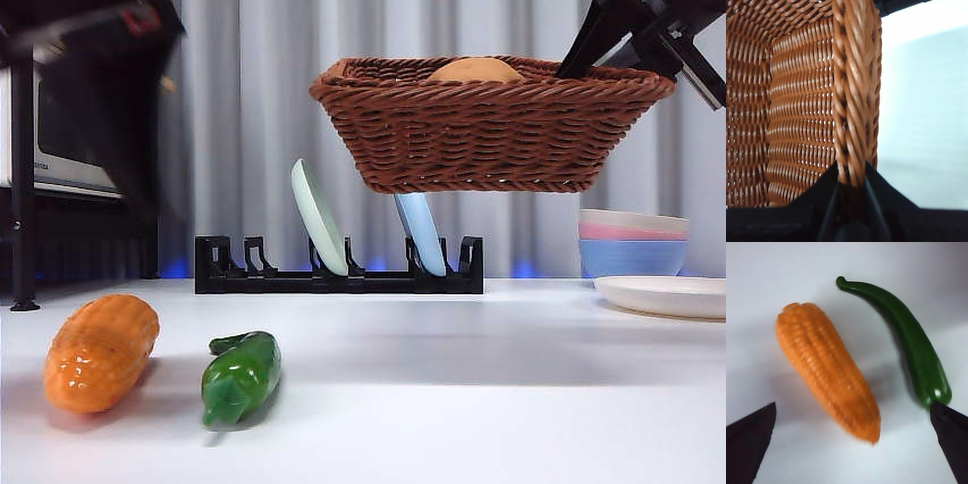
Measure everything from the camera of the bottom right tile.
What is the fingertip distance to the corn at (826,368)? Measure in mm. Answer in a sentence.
The distance from the fingertips to the corn at (826,368) is 53mm.
